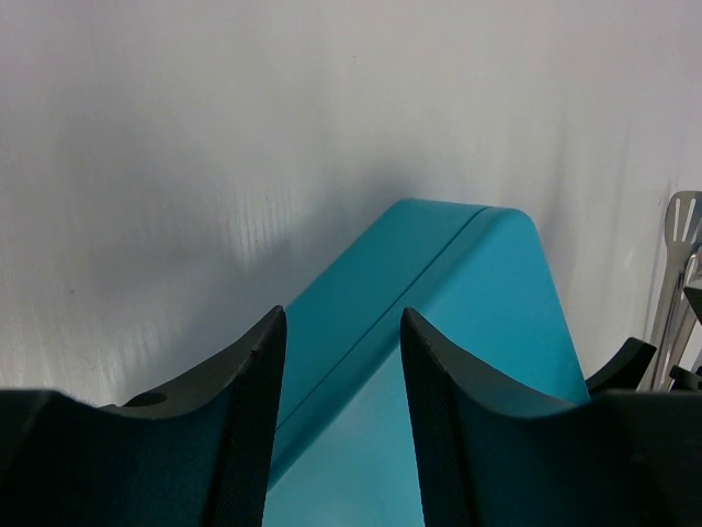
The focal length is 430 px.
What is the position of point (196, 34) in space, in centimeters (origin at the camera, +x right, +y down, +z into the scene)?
(-5.6, -8.4, 15.4)

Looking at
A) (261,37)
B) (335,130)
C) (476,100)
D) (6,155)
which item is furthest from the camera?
(476,100)

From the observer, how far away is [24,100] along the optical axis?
0.129m

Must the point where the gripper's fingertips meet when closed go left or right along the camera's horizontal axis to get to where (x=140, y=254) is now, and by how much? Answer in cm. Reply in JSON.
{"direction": "left", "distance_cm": 7.4}

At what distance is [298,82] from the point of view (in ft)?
0.595

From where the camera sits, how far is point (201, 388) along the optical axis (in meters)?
0.082

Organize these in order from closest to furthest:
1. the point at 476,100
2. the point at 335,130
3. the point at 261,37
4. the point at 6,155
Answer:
the point at 6,155 → the point at 261,37 → the point at 335,130 → the point at 476,100

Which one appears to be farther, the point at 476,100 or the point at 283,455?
the point at 476,100

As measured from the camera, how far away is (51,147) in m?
0.135

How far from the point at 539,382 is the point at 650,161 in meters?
0.328

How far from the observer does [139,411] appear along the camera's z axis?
2.57 inches

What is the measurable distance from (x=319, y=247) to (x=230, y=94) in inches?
2.97

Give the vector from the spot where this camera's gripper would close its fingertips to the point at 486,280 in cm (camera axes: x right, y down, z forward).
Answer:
(5.6, -1.3, 1.8)

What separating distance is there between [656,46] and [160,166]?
43.7cm

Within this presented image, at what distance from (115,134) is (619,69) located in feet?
1.233

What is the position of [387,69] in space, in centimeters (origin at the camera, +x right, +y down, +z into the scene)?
(1.7, -9.5, 20.8)

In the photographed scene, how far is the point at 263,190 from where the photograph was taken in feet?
0.593

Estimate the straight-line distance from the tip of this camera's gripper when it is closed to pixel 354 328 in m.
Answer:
0.013

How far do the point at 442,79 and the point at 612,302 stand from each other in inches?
12.24

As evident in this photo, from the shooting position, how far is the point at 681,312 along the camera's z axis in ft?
1.564

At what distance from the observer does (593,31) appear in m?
0.313

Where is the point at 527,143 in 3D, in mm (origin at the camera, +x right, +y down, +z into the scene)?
(117, -82, 287)

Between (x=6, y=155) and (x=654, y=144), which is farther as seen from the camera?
(x=654, y=144)

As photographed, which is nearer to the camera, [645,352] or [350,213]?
[350,213]

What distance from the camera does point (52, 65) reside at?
13.2 centimetres

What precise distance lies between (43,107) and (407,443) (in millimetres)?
166

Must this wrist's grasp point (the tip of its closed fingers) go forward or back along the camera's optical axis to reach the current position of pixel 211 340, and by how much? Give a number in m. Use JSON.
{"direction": "forward", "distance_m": 0.029}
